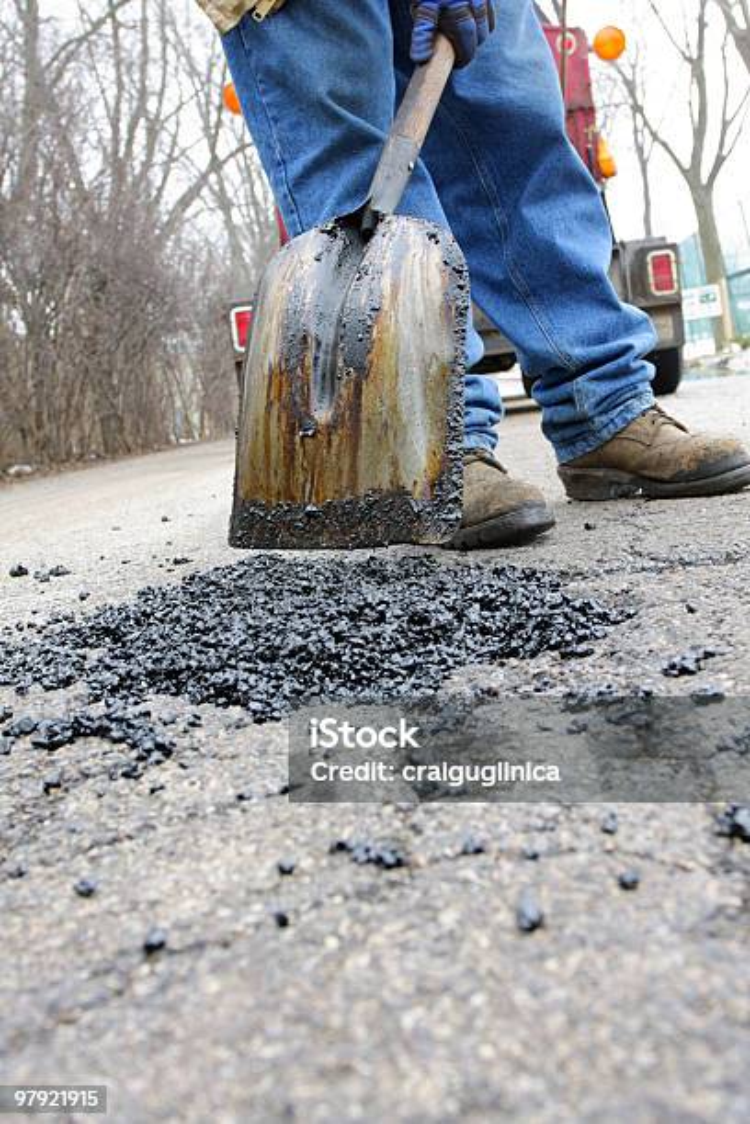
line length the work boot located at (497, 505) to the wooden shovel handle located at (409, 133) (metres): 0.52
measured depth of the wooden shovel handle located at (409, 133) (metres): 2.07
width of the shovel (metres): 0.27
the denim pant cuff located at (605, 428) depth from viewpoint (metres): 2.35
